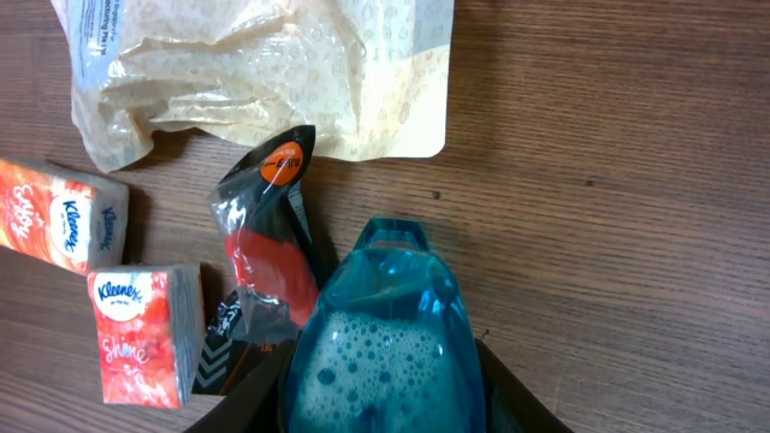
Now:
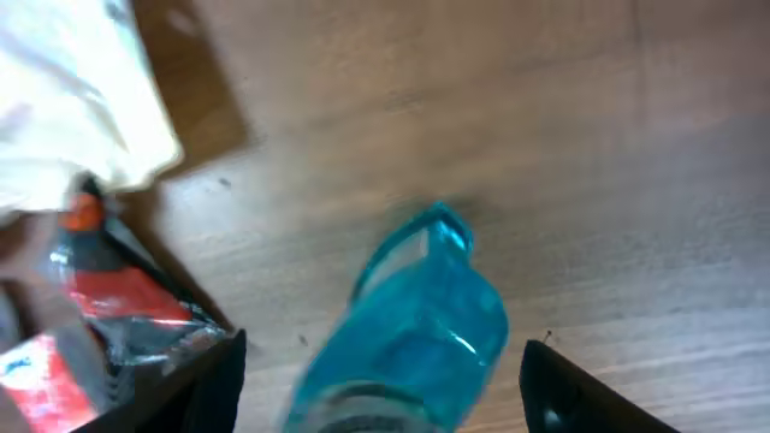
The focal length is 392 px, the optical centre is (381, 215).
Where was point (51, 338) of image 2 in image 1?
[165, 278]
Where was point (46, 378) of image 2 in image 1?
[144, 319]
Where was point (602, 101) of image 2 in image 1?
out of view
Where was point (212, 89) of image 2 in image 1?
[473, 88]
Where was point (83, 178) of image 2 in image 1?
[299, 127]
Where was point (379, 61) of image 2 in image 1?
[691, 142]
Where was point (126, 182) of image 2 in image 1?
[339, 150]
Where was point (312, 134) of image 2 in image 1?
[567, 187]
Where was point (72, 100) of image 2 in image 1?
[330, 38]
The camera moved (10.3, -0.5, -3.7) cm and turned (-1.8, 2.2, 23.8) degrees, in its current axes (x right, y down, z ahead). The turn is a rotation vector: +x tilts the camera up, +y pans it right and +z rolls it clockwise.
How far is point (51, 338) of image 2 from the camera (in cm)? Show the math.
Same point in image 1: (165, 278)
Lens distortion: small
Without the rotation = (165, 278) rotated by (1.8, -2.2, -23.8) degrees = (189, 353)
Parallax in x = 189 − 51 = 138 px
Pixels from centre = 189 − 381 = -192 px
Depth = (focal length × move right − pixels from centre × move ahead) ÷ parallax = (392 × 10.3 − (-192) × (-3.7)) ÷ 138 = (4037.6 − 710.4) ÷ 138 = 3327.2 ÷ 138 = 24.1 cm
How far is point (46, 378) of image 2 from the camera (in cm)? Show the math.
Same point in image 1: (144, 319)
Lens distortion: small
Without the rotation = (144, 319) rotated by (1.8, -2.2, -23.8) degrees = (187, 399)
Parallax in x = 187 − 46 = 141 px
Pixels from centre = 187 − 381 = -194 px
Depth = (focal length × move right − pixels from centre × move ahead) ÷ parallax = (392 × 10.3 − (-194) × (-3.7)) ÷ 141 = (4037.6 − 717.8) ÷ 141 = 3319.8 ÷ 141 = 23.5 cm
